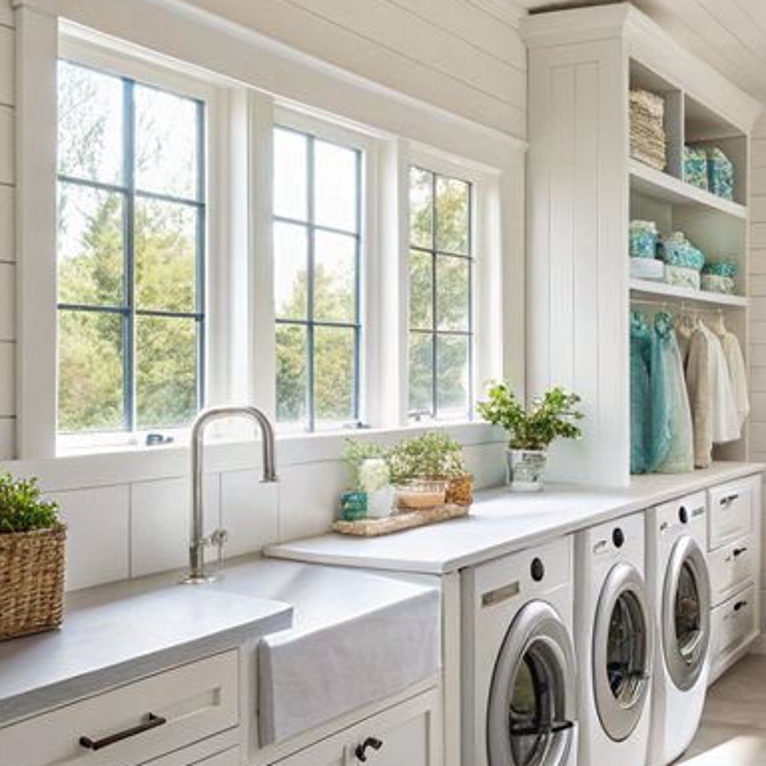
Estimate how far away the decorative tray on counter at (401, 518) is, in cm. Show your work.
Edges: (334, 534), (470, 508)
Real span ≈ 35.6 cm
Span in the image = √((470 - 334)² + (534 - 508)²) = 138 px
Focal length ≈ 1170 px
Depth = focal length · real span / span in the image = 1170 · 35.6 / 138 = 301.8 cm
